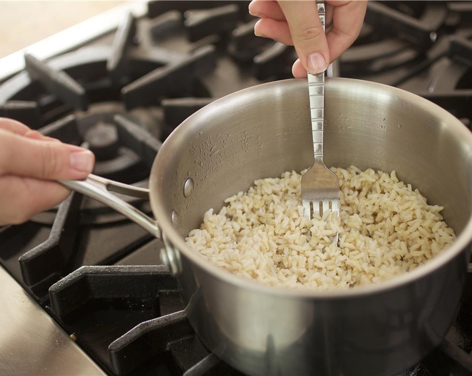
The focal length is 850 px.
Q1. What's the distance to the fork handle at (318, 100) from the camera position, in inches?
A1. 22.3 inches.

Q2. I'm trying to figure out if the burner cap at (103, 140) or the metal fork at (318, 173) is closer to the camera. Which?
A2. The metal fork.

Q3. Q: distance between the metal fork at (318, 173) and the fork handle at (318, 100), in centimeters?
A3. 5.4 centimeters.

